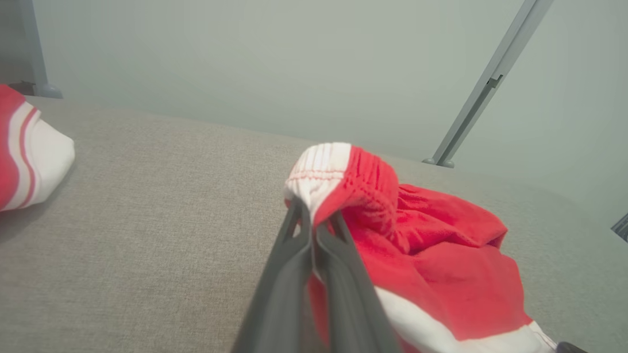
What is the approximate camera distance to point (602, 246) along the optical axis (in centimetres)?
39.8

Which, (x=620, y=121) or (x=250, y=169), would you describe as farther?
(x=620, y=121)

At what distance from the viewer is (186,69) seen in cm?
57.7

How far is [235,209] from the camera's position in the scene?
24.4 centimetres

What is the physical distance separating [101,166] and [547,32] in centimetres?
87.3

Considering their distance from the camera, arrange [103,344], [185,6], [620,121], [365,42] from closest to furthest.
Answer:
1. [103,344]
2. [185,6]
3. [365,42]
4. [620,121]

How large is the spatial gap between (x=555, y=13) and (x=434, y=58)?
0.28 metres

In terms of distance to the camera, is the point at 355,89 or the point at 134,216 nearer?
the point at 134,216

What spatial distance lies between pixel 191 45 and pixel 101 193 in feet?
1.43

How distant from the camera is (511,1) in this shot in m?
0.58

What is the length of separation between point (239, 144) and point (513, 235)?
14.04 inches

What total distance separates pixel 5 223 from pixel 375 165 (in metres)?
0.24

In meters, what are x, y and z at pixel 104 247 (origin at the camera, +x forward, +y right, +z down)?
(0.185, -0.139, 0.047)

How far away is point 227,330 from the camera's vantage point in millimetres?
166

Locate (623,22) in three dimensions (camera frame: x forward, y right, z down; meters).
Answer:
(0.615, 0.734, -0.367)

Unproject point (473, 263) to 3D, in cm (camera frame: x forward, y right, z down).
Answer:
(17.1, 9.8, 5.4)

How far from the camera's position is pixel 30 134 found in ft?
0.71

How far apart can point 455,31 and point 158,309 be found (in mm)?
708

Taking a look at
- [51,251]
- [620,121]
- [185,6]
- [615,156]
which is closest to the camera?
[51,251]

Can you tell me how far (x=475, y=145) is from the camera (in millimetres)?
791

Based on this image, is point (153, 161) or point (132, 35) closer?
point (153, 161)

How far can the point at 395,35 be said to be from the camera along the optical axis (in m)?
0.59

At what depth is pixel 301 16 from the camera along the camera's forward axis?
54.6 centimetres
